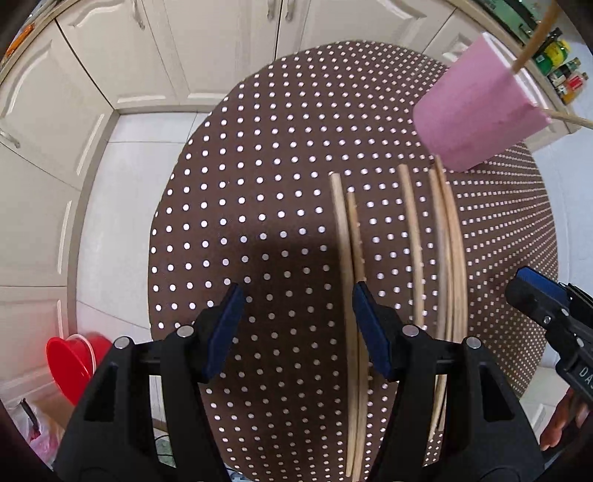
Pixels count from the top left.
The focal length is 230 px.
Operator: Find the distance between the spot at pixel 106,285 and the camera. (Unit: centimeters)
Robot: 67.9
Operator: Find the distance between the spot at pixel 387,141 and the camera. (Unit: centimeters)
Robot: 15.7
Operator: Find the distance between the spot at pixel 151,120 and the camera. (Unit: centimeters)
Robot: 82.3
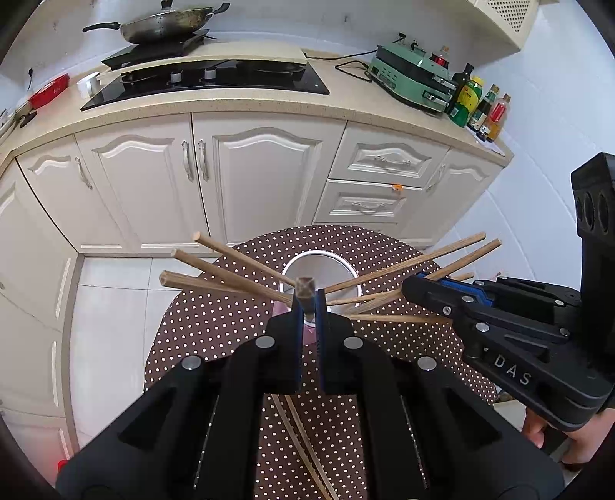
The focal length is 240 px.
Operator: Find the distance between the spot at pixel 232,139 and the camera. (Unit: centimeters)
Robot: 55.7
Operator: Find the distance between the spot at pixel 331,156 and the camera. (Unit: centimeters)
Robot: 66.0
Operator: Find the distance between the spot at pixel 499,132 and the camera. (Unit: centimeters)
Robot: 74.0
